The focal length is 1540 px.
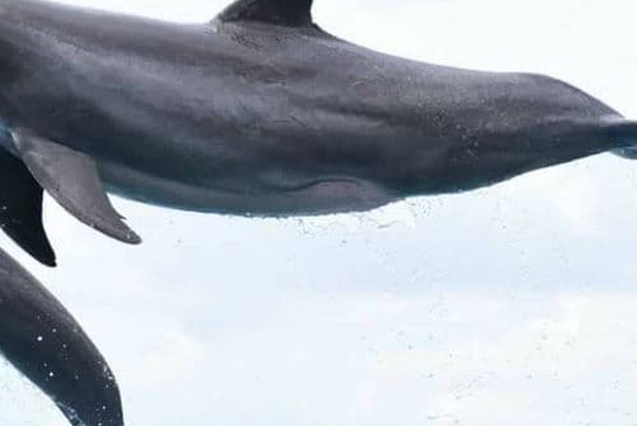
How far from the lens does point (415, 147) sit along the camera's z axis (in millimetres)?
5782

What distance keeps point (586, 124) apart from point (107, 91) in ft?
6.12

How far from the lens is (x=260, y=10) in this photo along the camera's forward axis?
228 inches

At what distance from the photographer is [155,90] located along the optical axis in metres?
5.48

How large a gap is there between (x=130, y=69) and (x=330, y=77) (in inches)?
29.6

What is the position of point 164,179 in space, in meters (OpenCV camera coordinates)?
(-0.55, -0.12, 5.51)

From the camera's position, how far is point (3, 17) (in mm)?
5415

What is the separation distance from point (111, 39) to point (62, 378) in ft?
6.36

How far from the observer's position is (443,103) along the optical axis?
5.87 metres

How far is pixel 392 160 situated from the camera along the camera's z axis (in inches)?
226

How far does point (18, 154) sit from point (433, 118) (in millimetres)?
1546

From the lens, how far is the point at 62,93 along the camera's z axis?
5.36 metres

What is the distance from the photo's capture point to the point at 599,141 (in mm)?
6069

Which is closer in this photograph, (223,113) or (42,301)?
(223,113)

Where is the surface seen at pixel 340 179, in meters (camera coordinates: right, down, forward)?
(0.08, -0.12, 5.68)

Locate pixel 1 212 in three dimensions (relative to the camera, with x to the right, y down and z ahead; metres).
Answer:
(-1.19, -0.01, 5.75)

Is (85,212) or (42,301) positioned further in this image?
(42,301)

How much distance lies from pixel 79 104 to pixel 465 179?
1.51 metres

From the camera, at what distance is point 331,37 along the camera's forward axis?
5.85 m

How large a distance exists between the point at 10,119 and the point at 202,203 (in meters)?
0.77
